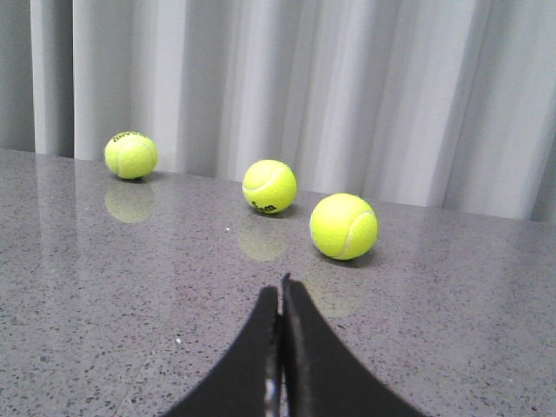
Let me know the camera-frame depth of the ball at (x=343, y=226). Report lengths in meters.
0.398 m from the camera.
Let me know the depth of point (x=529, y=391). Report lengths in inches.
10.7 in.
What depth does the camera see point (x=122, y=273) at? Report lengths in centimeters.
Close to 35.2 cm.
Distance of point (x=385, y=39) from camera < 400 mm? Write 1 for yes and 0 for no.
0
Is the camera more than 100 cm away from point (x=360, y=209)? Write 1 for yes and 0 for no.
0
